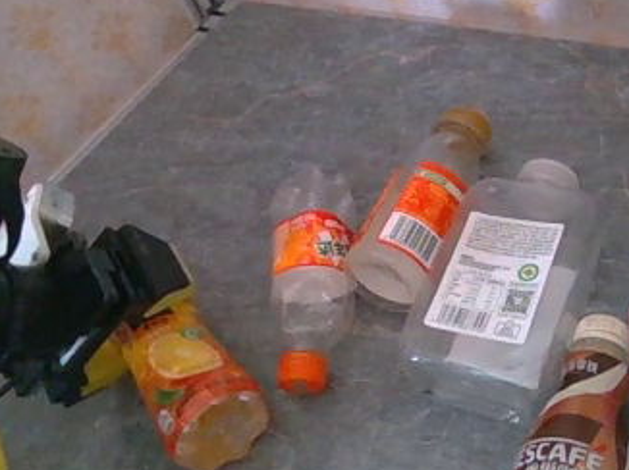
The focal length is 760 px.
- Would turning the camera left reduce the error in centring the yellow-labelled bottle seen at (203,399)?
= yes
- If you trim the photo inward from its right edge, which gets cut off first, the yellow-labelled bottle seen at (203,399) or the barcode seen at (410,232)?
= the barcode
